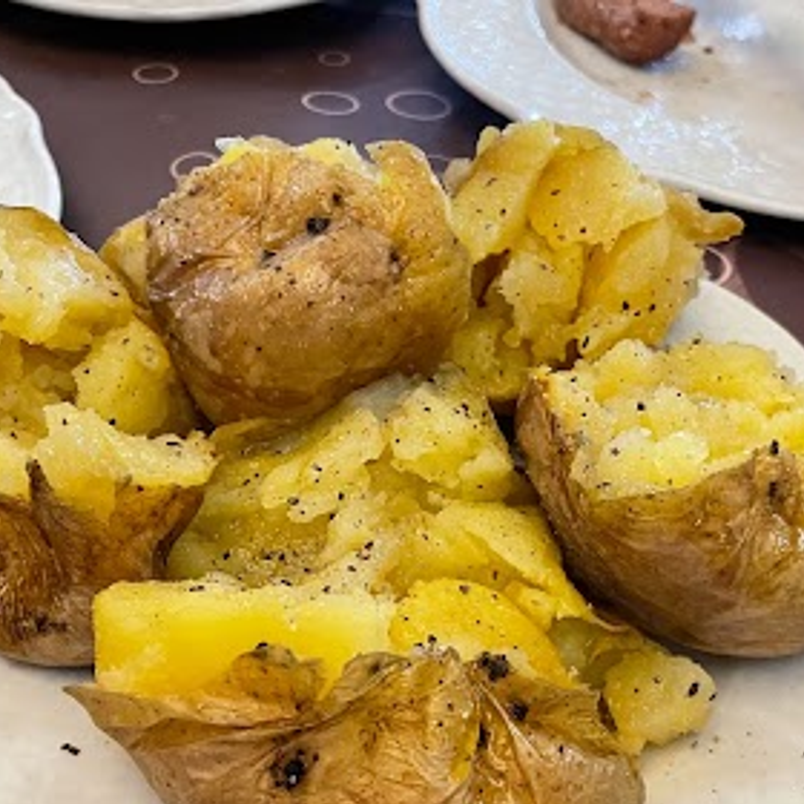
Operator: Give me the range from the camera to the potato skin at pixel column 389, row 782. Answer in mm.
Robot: 324 millimeters
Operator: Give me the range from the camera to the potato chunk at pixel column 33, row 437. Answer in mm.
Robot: 373 millimeters
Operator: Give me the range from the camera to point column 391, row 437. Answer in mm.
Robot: 380 millimeters
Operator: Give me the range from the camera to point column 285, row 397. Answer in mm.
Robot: 380 millimeters
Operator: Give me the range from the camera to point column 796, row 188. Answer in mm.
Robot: 554 millimeters
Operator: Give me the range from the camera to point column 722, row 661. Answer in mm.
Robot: 390 millimeters
